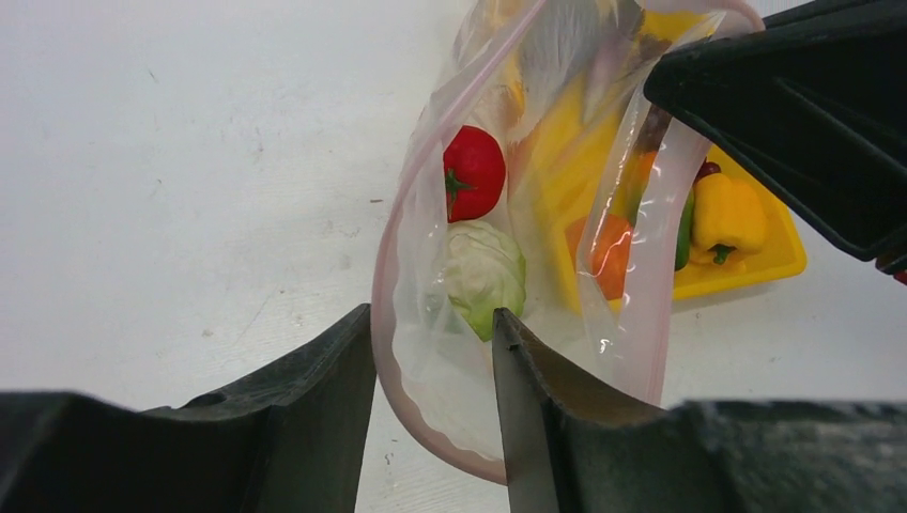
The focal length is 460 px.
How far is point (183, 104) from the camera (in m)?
0.454
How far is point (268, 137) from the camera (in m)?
0.458
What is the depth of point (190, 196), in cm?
43.1
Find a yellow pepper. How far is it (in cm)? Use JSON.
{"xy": [728, 213], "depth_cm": 43.3}
